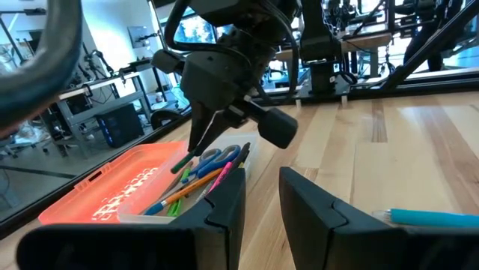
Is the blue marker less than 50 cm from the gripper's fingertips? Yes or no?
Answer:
Yes.
